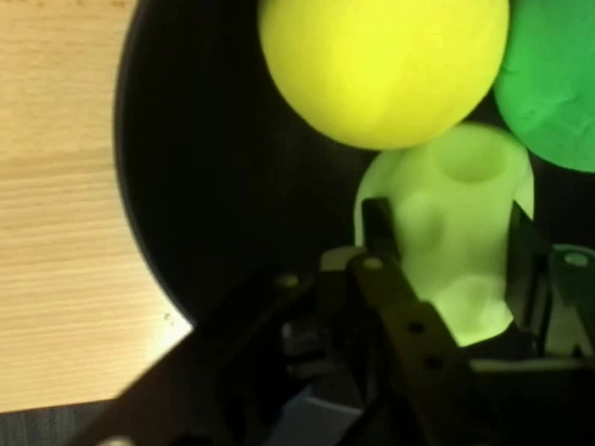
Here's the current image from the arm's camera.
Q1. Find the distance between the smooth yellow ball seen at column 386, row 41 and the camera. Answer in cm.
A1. 12.0 cm, roughly.

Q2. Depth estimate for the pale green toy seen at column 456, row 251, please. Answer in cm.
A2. The pale green toy seen at column 456, row 251 sits about 14.2 cm away.

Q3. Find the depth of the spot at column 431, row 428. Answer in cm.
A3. It's 7.1 cm away.

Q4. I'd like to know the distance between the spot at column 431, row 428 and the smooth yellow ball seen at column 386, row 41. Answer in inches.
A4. They're about 3.3 in apart.

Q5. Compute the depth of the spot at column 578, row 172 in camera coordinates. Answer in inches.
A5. 7.6 in or so.

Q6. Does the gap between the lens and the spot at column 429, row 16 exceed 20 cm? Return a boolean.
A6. False

